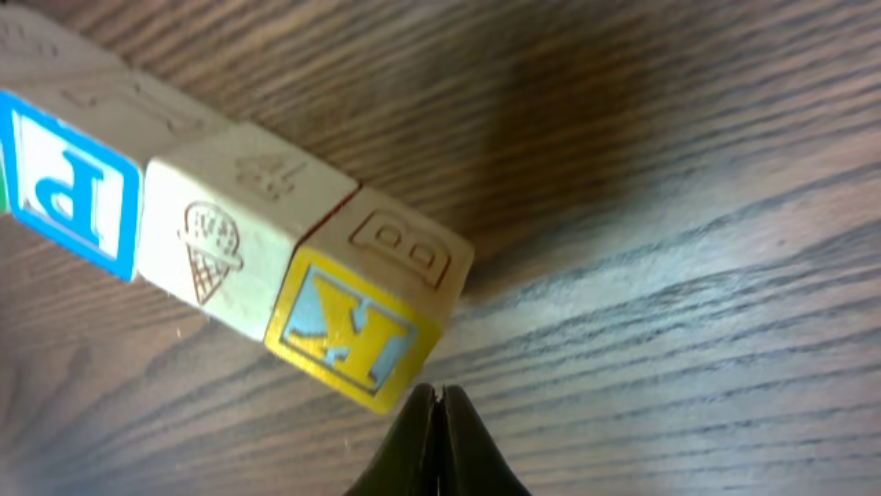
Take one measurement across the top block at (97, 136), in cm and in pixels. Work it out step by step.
Actual size ≈ 4.1 cm
Edges: (43, 233), (134, 72)
Apparent size = sqrt((134 - 43)^2 + (233 - 72)^2) = 185 px
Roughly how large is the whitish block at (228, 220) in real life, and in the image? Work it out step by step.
Actual size ≈ 4.1 cm
Edges: (182, 300), (276, 137)
Apparent size = sqrt((276 - 182)^2 + (300 - 137)^2) = 188 px
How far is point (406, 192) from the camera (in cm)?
10.3
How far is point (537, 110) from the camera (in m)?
0.09
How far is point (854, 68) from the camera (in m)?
0.07
